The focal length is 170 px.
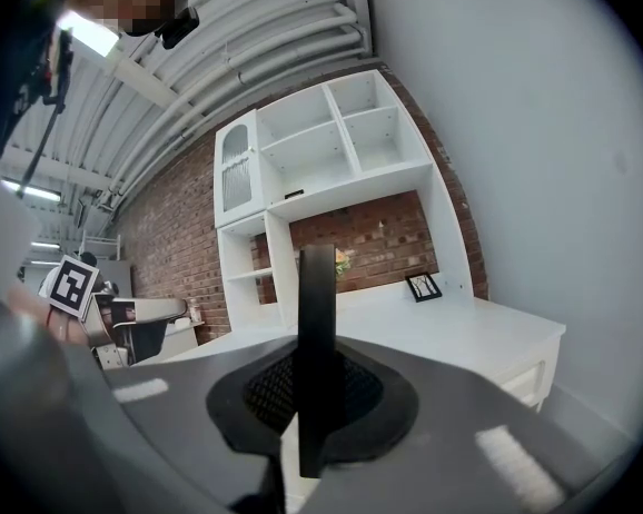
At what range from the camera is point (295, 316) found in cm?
71.2

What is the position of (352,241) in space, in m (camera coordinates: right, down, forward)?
(0.162, -0.079, 0.878)

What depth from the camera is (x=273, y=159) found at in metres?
0.77

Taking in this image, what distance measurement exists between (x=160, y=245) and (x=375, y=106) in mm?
2163

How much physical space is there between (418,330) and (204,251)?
1.38m

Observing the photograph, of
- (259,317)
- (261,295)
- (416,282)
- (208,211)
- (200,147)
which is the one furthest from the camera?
(200,147)

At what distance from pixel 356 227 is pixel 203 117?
5.665 ft

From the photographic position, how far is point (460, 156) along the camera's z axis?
66.5cm

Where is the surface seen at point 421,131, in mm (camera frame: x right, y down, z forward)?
(625, -768, 800)

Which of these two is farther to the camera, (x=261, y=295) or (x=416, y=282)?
(x=261, y=295)

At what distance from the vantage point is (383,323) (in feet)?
1.66

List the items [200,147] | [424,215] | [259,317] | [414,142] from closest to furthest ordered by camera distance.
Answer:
[414,142] < [424,215] < [259,317] < [200,147]

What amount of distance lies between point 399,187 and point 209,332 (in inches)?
61.17

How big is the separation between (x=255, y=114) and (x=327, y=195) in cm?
65.0

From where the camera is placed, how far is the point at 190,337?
0.94 m

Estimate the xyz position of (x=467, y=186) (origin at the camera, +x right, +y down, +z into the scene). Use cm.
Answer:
(79.4, -37.2, 69.7)

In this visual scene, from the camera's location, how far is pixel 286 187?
897 mm

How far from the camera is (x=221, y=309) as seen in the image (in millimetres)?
1057

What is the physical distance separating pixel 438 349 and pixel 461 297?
354 millimetres

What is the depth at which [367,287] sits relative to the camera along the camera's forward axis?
85.1cm

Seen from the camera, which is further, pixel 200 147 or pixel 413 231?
pixel 200 147

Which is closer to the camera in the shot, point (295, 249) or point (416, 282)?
point (416, 282)

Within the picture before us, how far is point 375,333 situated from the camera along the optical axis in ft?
1.47
